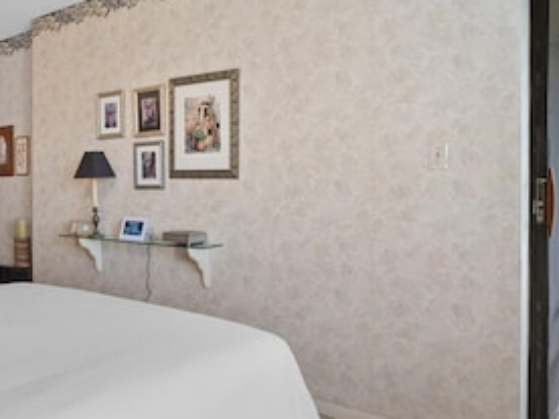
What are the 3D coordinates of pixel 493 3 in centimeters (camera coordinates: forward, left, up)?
(258, -83, 86)

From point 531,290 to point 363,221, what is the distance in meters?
0.71

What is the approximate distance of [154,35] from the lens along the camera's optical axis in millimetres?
3509

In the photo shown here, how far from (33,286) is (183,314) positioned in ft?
3.04

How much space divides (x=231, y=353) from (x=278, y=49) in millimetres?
1836

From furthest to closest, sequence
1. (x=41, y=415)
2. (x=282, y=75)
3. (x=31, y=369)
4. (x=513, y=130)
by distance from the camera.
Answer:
(x=282, y=75), (x=513, y=130), (x=31, y=369), (x=41, y=415)

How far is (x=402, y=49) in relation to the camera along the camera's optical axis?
109 inches

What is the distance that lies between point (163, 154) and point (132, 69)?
620mm

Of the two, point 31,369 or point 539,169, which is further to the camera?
point 539,169

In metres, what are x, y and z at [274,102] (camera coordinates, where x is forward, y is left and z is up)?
(3.11, 0.05, 0.58)

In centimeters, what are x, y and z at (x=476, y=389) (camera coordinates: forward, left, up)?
(269, -77, -74)

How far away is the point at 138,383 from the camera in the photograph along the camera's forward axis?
4.76 ft

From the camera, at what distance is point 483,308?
8.74 feet

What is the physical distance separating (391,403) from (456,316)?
52cm

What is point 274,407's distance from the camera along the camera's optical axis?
1.81 meters

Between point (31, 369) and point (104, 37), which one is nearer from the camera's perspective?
point (31, 369)

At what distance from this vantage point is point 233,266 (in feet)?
10.8

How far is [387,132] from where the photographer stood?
2816 millimetres

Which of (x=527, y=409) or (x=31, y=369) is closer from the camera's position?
(x=31, y=369)

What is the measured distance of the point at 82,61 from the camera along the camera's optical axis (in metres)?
3.85

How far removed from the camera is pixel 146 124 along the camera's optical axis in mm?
3586

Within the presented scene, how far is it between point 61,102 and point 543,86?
299cm

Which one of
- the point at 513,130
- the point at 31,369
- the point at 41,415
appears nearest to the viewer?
the point at 41,415
